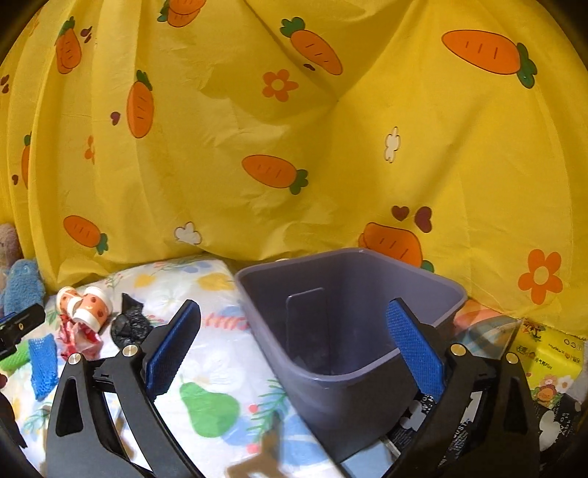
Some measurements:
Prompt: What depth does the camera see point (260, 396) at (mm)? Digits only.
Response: 191

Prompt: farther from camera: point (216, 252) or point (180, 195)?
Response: point (216, 252)

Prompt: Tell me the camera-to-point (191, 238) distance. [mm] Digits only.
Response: 472

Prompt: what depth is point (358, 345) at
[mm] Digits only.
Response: 402

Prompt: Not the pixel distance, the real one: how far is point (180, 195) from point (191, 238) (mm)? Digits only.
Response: 101

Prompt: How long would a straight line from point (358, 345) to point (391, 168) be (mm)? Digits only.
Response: 348

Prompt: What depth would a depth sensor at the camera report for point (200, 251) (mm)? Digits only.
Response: 530

